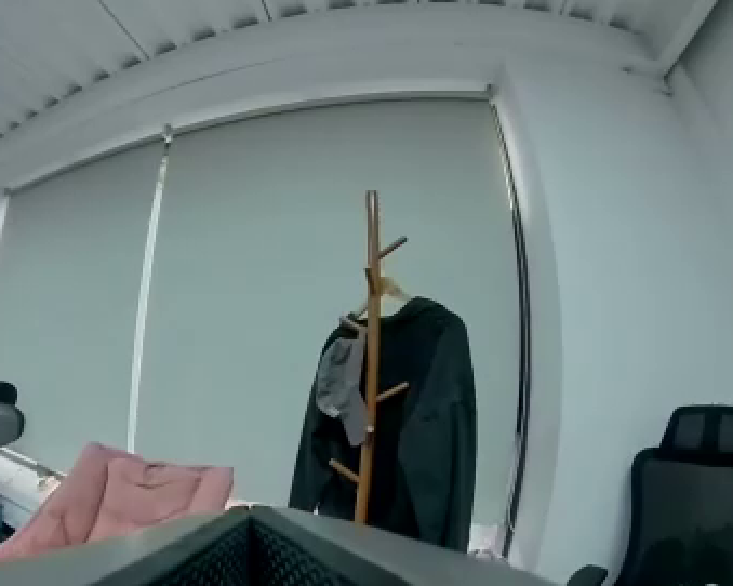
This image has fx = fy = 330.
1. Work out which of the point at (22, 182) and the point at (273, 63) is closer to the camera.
The point at (273, 63) sits closer.
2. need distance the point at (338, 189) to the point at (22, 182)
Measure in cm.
Looks like 283 cm.
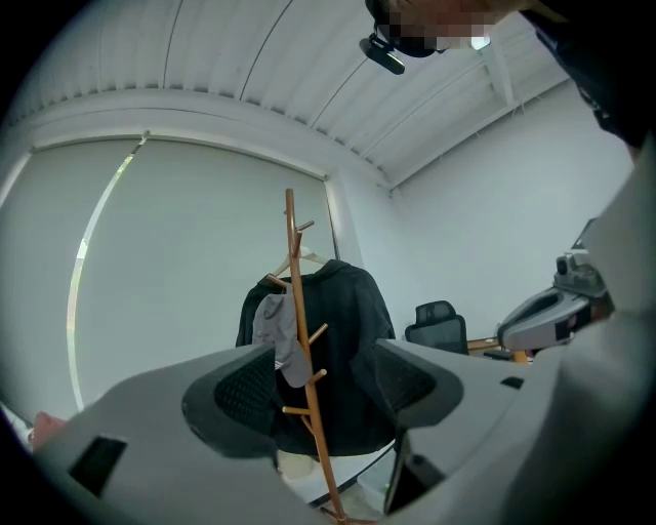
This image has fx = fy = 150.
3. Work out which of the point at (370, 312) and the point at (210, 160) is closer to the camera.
The point at (370, 312) sits closer.
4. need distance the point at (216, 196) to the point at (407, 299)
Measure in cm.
Looks like 182 cm.
